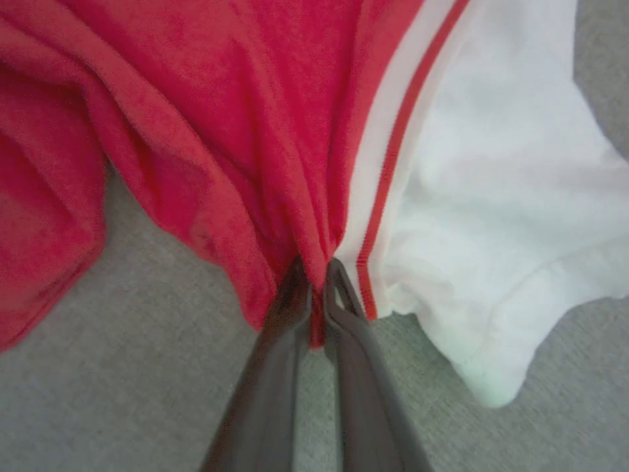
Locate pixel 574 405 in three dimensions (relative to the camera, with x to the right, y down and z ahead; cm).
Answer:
(9.5, 6.2, 11.8)

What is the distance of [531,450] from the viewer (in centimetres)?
11.6

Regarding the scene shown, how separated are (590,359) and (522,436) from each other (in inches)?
1.49

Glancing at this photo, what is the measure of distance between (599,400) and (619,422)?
0.54 inches

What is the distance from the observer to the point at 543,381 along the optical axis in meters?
0.12

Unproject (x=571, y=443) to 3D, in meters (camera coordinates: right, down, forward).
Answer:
(0.094, 0.076, 0.117)

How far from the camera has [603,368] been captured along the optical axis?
0.390 feet

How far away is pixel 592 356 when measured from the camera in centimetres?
11.9

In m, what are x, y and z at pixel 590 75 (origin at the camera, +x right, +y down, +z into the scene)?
(0.100, -0.059, 0.117)

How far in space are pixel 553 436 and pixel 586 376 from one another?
25mm

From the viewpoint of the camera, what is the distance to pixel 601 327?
0.12 m

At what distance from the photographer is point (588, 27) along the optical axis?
117 mm

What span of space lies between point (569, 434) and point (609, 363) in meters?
0.03

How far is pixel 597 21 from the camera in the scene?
118mm

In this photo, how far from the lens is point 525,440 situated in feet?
0.38

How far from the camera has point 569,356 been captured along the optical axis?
0.12 meters
